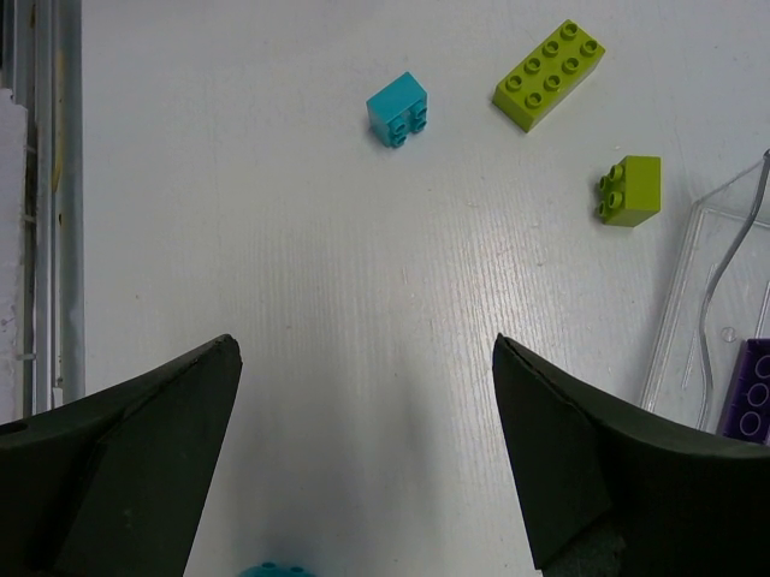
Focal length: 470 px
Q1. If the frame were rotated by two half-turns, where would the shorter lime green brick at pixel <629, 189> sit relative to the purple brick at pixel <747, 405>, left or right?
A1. Left

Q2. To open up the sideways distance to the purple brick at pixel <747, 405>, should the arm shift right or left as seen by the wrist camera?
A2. Left

